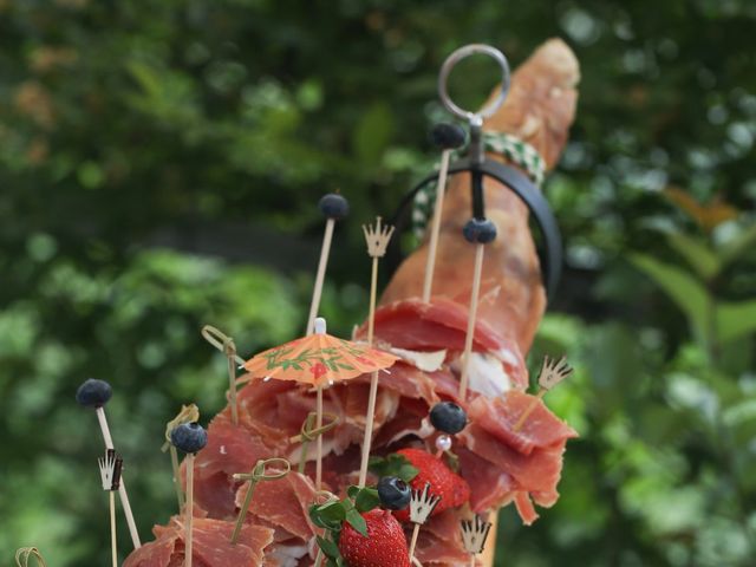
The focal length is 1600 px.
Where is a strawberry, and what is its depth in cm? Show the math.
Position in the image: (437, 481)
Edges: (398, 450), (461, 504)
Span in the image = √((461 − 398)² + (504 − 450)²) = 83 px
Real span ≈ 4.5 cm
Distance = focal length × real span ÷ span in the image = 1600 × 4.5 ÷ 83 = 86.7 cm
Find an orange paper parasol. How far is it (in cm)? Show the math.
Position in the image: (318, 366)
Edges: (249, 372), (397, 358)
Span in the image = √((397 − 249)² + (372 − 358)²) = 149 px
Real span ≈ 7.6 cm
Distance = focal length × real span ÷ span in the image = 1600 × 7.6 ÷ 149 = 81.6 cm
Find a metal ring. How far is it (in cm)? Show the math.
Position in the image: (448, 72)
Edges: (462, 117), (484, 44)
Span in the image = √((484 − 462)² + (117 − 44)²) = 76 px
Real span ≈ 5.0 cm
Distance = focal length × real span ÷ span in the image = 1600 × 5.0 ÷ 76 = 105.3 cm
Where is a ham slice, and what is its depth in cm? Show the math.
Position in the image: (509, 416)
Edges: (469, 406), (577, 436)
Span in the image = √((577 − 469)² + (436 − 406)²) = 112 px
Real span ≈ 6.4 cm
Distance = focal length × real span ÷ span in the image = 1600 × 6.4 ÷ 112 = 91.4 cm
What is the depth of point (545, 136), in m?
1.178
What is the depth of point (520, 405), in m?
0.923
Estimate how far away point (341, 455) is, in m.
0.922
